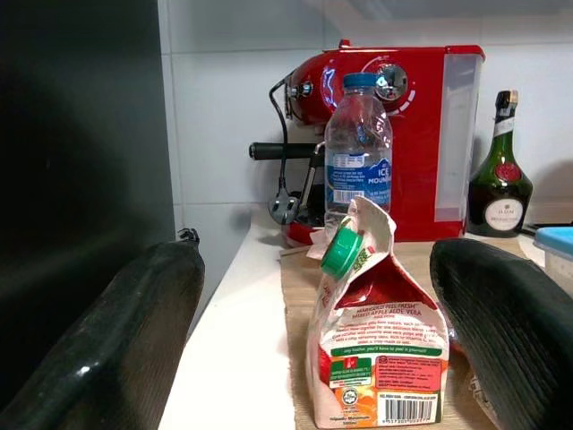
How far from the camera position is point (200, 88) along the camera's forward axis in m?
0.66

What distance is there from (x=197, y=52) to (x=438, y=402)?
643 millimetres

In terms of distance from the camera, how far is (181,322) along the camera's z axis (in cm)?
8.2

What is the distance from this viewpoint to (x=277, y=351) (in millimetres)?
271

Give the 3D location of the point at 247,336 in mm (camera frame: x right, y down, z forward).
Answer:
(-34, 96, 292)

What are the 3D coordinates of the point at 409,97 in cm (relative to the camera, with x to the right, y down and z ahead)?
(14.7, -14.6, 44.9)

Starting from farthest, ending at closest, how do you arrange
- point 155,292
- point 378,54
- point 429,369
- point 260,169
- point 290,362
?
point 260,169
point 378,54
point 290,362
point 429,369
point 155,292

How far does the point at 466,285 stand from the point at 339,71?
16.33 inches

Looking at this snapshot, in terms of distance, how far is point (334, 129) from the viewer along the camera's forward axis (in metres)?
0.33

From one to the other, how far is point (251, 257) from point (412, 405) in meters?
0.32

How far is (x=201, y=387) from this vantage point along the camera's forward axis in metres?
0.23

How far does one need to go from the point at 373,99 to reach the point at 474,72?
0.717 feet

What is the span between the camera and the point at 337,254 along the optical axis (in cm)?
19.9

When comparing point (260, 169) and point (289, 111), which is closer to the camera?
point (289, 111)

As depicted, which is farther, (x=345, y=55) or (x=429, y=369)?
(x=345, y=55)

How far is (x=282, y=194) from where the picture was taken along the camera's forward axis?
21.17 inches

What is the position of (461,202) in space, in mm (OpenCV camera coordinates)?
(234, -19, 497)

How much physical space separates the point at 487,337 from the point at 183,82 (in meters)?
0.68

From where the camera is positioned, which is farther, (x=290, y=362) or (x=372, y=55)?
(x=372, y=55)

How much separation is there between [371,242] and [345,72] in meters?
0.32

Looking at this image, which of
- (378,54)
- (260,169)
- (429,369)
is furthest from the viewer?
(260,169)

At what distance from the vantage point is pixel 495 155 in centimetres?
58.5

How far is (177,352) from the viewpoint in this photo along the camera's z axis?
82 millimetres
